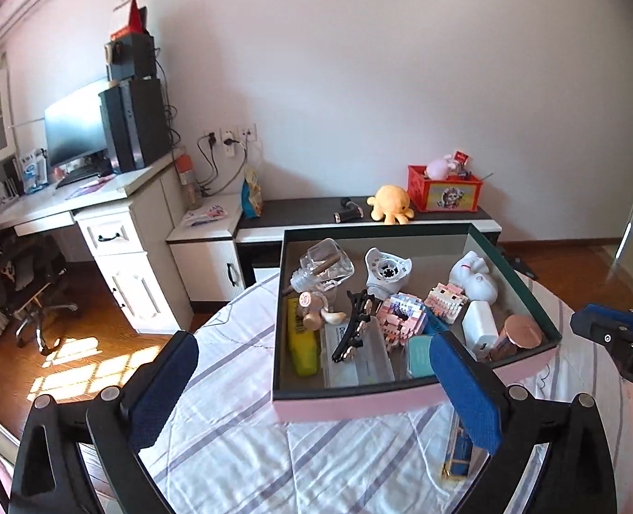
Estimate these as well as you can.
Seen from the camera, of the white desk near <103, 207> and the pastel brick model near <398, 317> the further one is the white desk.
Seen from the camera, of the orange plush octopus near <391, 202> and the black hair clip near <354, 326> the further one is the orange plush octopus.
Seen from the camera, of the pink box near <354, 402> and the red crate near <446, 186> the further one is the red crate.
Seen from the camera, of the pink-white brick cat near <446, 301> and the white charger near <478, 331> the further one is the pink-white brick cat.
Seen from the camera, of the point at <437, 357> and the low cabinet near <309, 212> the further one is the low cabinet near <309, 212>.
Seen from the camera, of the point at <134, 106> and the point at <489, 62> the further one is the point at <489, 62>.
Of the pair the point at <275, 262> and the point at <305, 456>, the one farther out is the point at <275, 262>.
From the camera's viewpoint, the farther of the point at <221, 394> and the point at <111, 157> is the point at <111, 157>.
